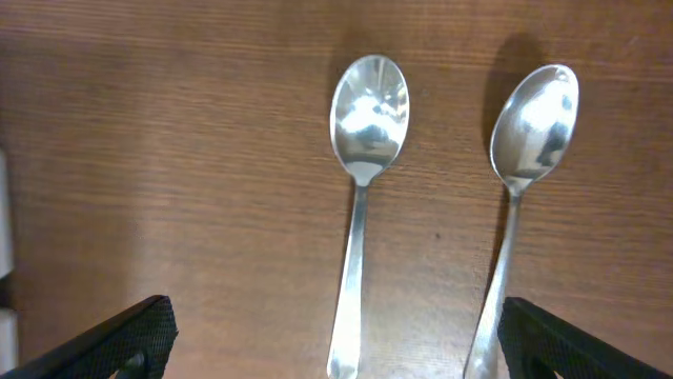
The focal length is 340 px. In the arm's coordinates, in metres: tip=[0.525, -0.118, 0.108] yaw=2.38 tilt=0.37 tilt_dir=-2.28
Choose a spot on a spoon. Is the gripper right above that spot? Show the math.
Spoon: at (531, 136)
Where the gripper would land: (338, 235)
Offset right in the picture ≈ 0.100 m
Offset up in the picture ≈ 0.057 m
Picture right, in the arm's axes = (cos(yaw), sin(yaw)) = (cos(2.38), sin(2.38)) = (-0.724, 0.690)
Picture up, in the arm's axes = (-sin(yaw), cos(yaw)) = (-0.690, -0.724)
Move = offset right * picture right + offset up * picture up = 0.100 * (-0.724, 0.690) + 0.057 * (-0.690, -0.724) = (-0.112, 0.028) m
Goal = tip + move = (0.525, -0.118) + (-0.112, 0.028) = (0.413, -0.090) m
Distance to move = sqrt((-0.112)^2 + 0.028^2) = 0.115 m
Lined up (within 0.02 m)? 0.115 >= 0.02, so no
